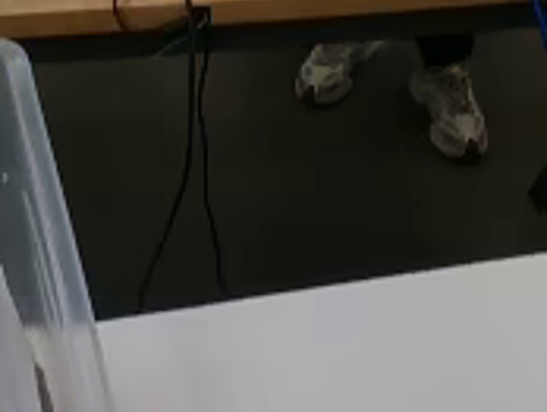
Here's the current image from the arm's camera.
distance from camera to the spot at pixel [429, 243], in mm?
1817 mm
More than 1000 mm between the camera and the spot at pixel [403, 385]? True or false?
false
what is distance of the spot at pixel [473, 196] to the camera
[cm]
190.9 cm
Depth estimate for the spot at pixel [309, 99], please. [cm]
212.1 cm
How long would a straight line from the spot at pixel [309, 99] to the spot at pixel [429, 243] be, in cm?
48.5 cm
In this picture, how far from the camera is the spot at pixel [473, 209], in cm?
188.4 cm
